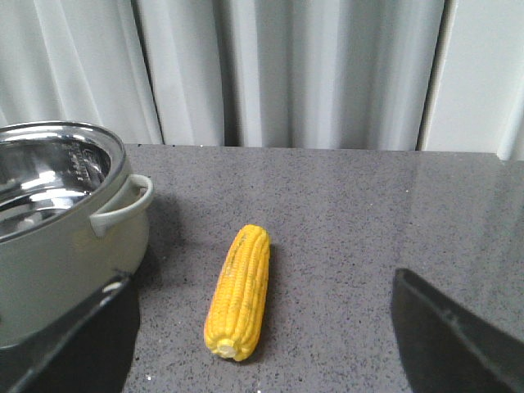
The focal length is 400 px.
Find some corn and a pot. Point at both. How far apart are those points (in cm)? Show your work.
Corn: pixel (233, 322), depth: about 34.5 cm
Pot: pixel (75, 227), depth: about 34.4 cm
Difference in the image plane: about 15.8 cm
Depth difference = 34.5 - 34.4 = 0.1 cm
Total distance = sqrt(difference in the image plane^2 + depth difference^2) = sqrt(15.8^2 + 0.1^2) = 15.8 cm
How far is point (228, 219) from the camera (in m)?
0.544
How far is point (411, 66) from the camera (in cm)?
61.4
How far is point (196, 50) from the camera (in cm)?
64.5
